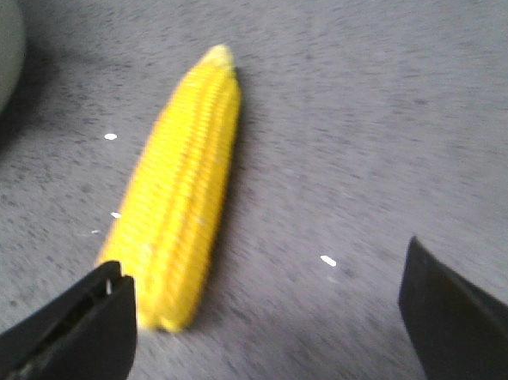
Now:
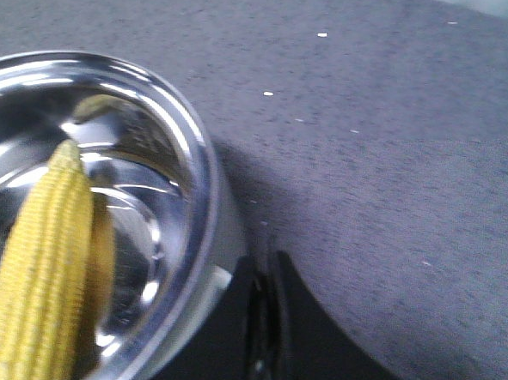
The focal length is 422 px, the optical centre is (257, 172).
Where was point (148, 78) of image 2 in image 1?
out of view
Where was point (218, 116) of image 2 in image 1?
out of view
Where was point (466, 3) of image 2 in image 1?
out of view
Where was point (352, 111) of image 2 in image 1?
out of view
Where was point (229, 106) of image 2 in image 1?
out of view
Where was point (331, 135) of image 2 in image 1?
out of view
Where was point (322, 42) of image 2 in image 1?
out of view
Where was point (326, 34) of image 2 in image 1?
out of view
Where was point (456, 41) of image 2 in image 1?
out of view
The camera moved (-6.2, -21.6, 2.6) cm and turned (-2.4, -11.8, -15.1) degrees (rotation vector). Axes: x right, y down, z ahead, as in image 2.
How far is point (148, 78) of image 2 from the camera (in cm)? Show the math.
Match in image 1: out of view, so can't triangulate
Estimated depth ≈ 25.2 cm
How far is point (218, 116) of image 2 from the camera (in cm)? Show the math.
Match in image 1: out of view, so can't triangulate
Estimated depth ≈ 41.1 cm
